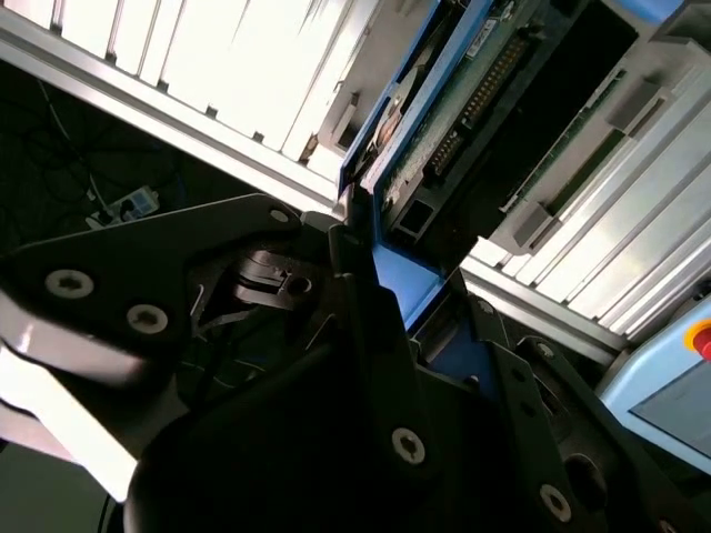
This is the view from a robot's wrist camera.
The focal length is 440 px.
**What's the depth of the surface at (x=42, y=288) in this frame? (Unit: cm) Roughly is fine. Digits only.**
6

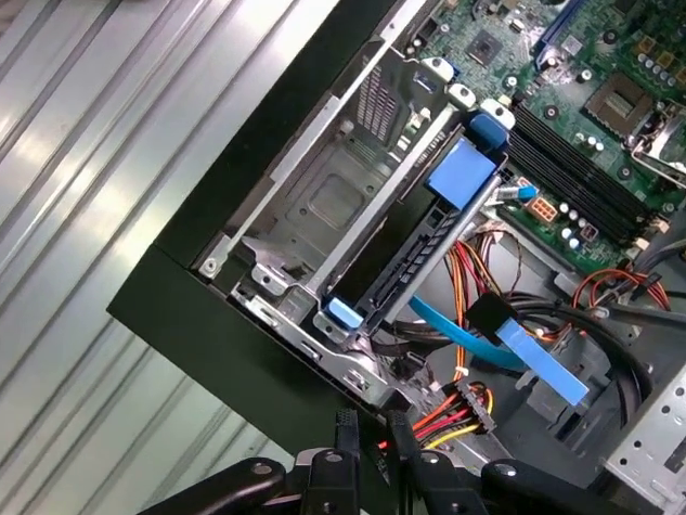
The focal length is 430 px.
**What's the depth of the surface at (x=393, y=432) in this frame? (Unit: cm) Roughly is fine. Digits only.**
14

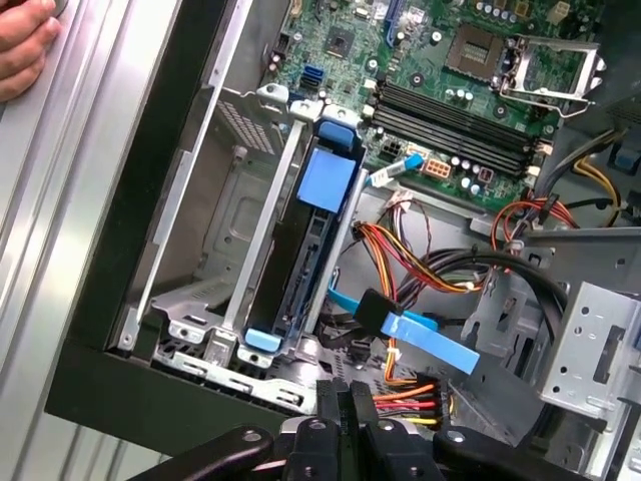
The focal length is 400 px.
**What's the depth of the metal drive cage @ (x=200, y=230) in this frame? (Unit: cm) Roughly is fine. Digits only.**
31

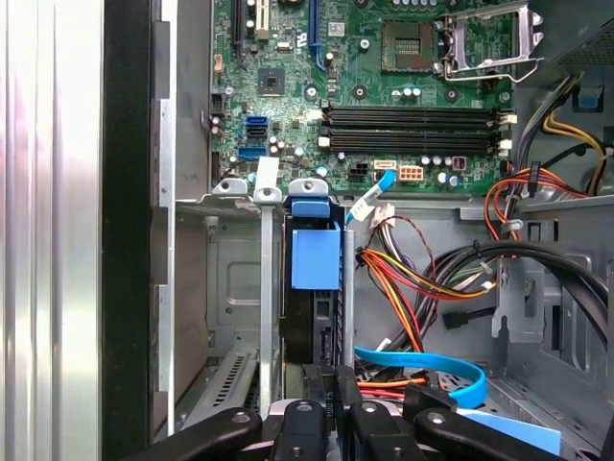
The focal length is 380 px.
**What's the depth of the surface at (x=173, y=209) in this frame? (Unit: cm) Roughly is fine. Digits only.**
16

